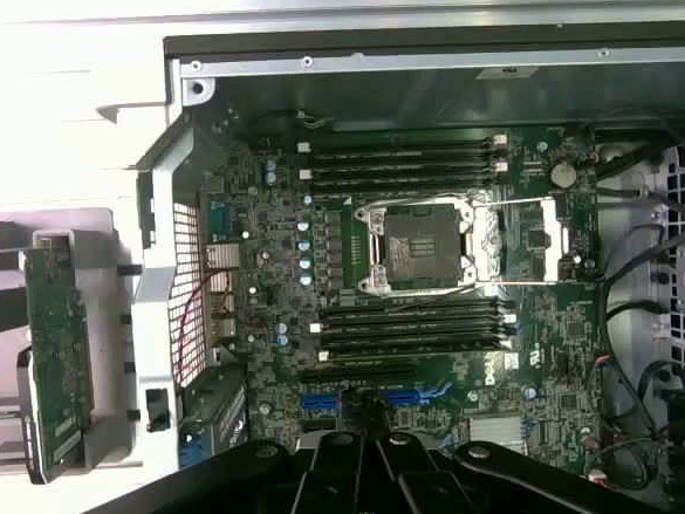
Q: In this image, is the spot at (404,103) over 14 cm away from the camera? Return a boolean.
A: true
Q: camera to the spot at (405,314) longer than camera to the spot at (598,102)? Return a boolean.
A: true
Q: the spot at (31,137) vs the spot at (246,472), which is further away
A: the spot at (31,137)
